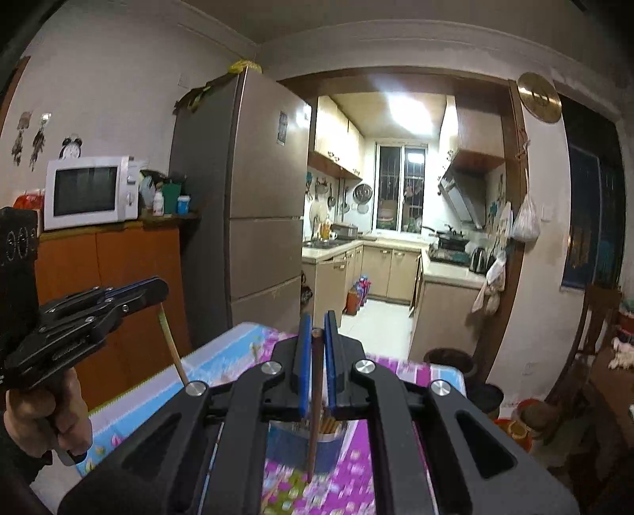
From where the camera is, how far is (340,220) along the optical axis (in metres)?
3.601

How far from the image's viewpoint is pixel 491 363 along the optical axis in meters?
1.156

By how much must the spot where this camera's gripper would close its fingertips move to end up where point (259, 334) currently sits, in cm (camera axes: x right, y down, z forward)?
(-20.2, 21.2, 66.4)

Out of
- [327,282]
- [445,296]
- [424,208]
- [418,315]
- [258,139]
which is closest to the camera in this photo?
[258,139]

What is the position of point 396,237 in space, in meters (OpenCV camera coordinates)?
(1.114, -0.347, 3.354)

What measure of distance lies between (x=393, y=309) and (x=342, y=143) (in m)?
2.081

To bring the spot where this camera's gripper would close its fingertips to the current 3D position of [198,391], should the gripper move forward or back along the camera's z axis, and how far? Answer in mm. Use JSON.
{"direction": "back", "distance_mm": 70}

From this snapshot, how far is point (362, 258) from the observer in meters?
3.178

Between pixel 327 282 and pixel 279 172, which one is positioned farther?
pixel 327 282

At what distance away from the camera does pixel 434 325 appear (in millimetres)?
1555

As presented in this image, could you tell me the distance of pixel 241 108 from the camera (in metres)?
0.823

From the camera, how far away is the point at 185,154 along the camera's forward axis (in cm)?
104.7

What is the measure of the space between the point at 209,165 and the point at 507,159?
68.80 inches

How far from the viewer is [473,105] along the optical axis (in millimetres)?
1162

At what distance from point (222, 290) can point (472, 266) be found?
1765 millimetres

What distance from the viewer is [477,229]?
6.189ft

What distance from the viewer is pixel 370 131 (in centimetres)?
297.9

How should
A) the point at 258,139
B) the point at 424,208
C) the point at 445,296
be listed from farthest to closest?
1. the point at 424,208
2. the point at 445,296
3. the point at 258,139

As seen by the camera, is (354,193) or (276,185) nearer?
(276,185)

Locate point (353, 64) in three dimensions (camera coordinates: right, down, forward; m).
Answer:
(0.229, -1.289, 1.188)

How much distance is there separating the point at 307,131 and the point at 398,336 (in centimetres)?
199.0

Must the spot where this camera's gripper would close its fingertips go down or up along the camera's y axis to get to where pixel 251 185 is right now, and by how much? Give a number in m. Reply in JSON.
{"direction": "up", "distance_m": 0.365}

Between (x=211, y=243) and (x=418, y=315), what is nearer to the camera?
(x=211, y=243)

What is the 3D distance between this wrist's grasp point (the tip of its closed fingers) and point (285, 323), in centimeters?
129.3

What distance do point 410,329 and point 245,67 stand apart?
2608 millimetres

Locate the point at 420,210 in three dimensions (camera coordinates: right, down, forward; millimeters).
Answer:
(1511, -758, 3332)

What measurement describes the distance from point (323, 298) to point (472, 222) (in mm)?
1595
